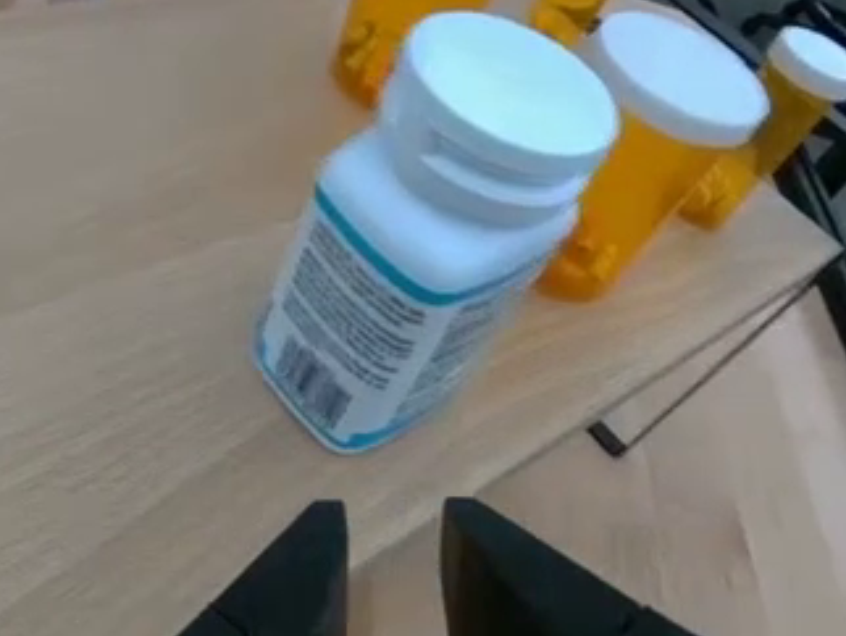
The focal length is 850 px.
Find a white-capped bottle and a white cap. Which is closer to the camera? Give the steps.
White-capped bottle: at (442, 208), depth ≈ 14.4 cm
White cap: at (676, 74), depth ≈ 19.9 cm
Compare the depths: 14.4 < 19.9
Closer: white-capped bottle
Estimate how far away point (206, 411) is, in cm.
18.6
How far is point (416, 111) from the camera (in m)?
0.137
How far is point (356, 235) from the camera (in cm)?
15.1
